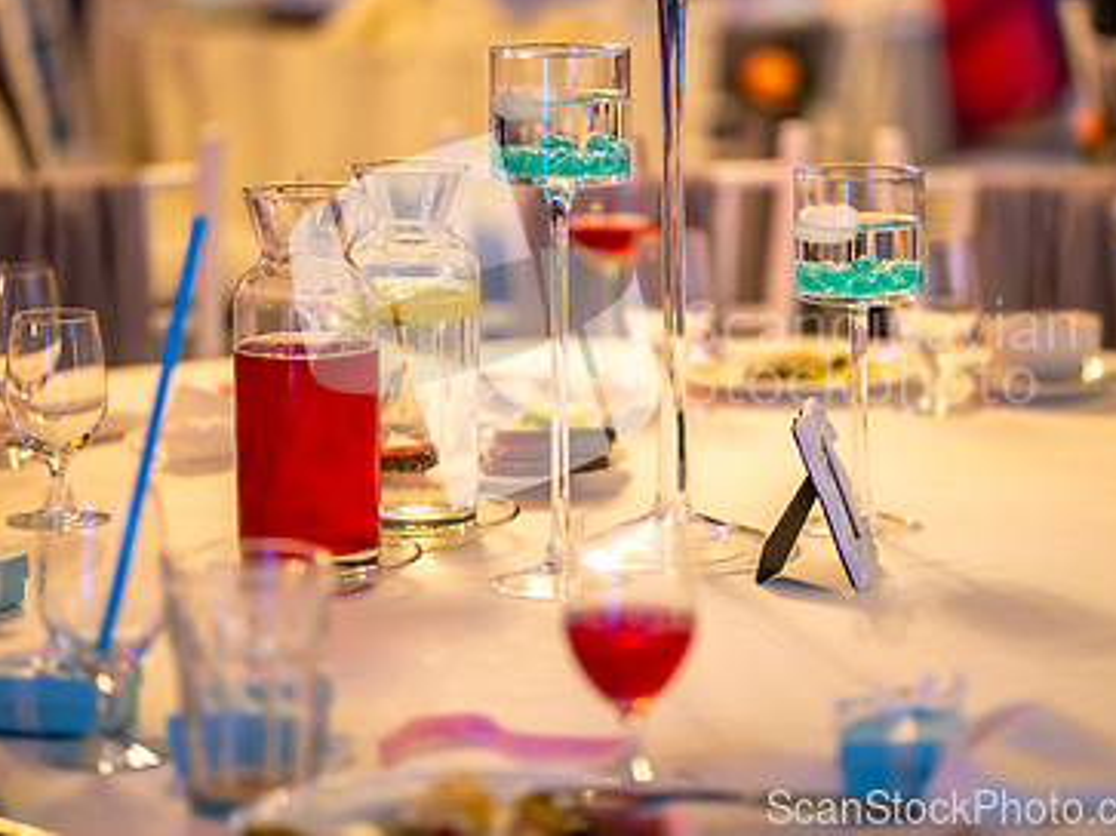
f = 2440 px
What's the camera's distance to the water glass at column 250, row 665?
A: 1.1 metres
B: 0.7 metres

A

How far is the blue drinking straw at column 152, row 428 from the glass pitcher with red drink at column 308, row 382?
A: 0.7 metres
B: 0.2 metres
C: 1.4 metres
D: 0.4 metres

B

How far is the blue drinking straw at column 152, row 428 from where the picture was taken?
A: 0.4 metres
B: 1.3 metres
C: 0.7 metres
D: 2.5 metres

B

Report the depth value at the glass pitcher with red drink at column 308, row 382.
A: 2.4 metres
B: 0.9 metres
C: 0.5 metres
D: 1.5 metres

D

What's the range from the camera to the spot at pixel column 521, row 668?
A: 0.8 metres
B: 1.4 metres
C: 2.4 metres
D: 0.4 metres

B

